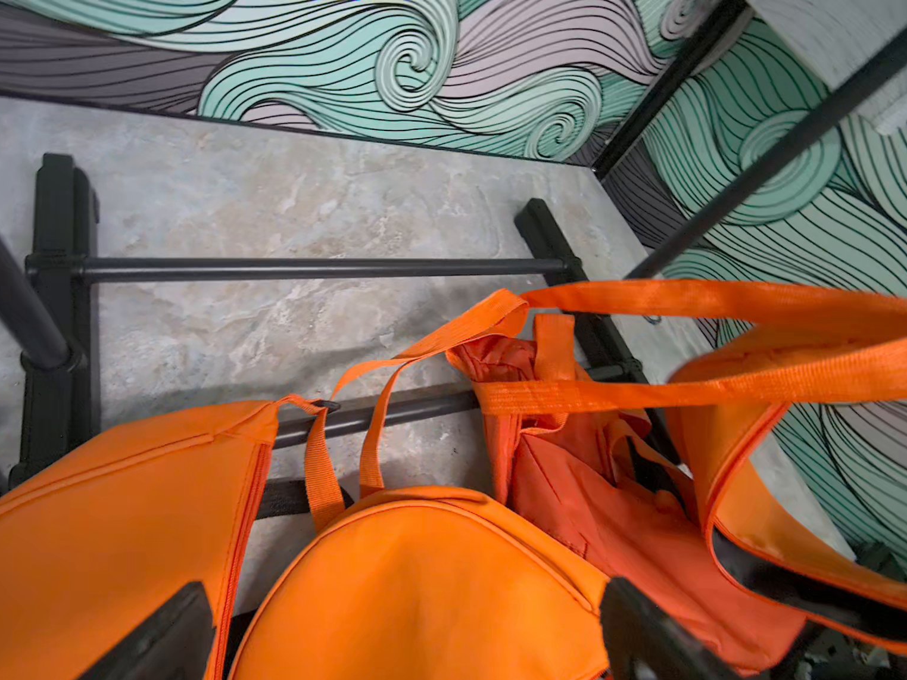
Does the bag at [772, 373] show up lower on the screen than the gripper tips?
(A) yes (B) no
(B) no
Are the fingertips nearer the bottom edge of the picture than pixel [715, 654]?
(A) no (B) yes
(A) no
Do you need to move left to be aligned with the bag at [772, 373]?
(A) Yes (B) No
(B) No
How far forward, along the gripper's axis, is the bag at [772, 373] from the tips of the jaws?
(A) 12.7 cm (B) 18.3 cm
(A) 12.7 cm
